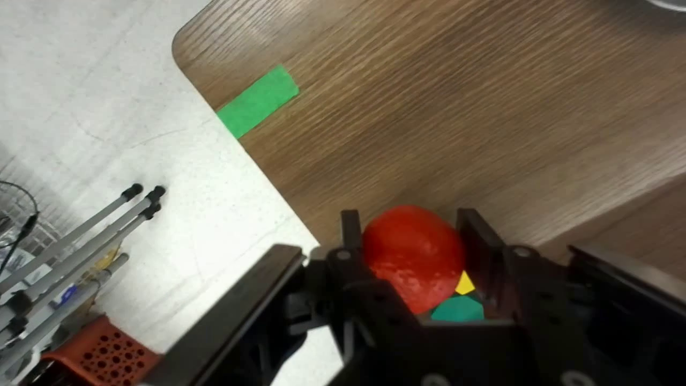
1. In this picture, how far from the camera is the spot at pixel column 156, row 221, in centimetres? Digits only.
101.3
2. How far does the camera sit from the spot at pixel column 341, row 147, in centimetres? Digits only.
28.5
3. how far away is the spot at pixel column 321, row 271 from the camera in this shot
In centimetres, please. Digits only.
12.4
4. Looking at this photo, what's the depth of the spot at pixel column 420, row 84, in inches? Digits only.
10.6
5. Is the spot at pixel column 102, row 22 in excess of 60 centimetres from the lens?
yep
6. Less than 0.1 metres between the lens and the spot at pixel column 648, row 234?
nope
